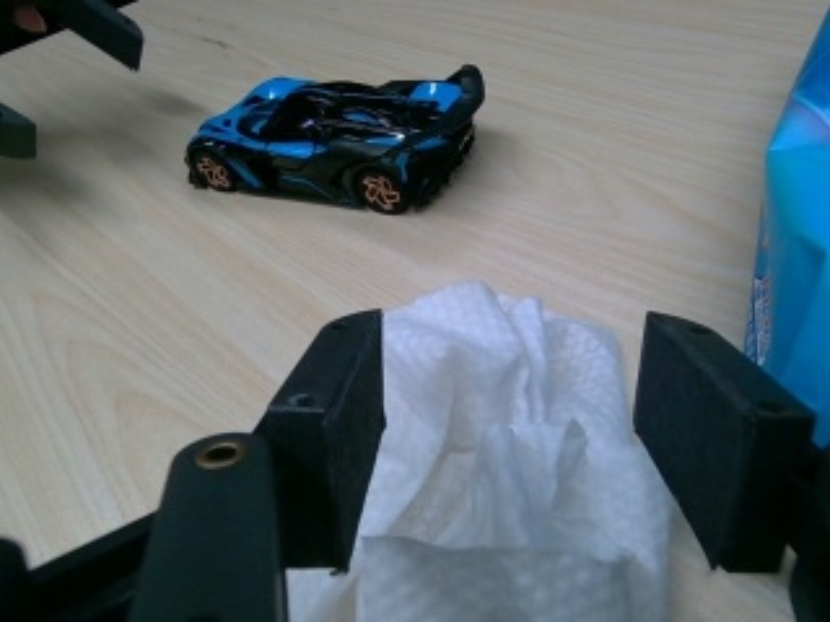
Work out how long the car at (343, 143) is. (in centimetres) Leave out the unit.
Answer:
13.3
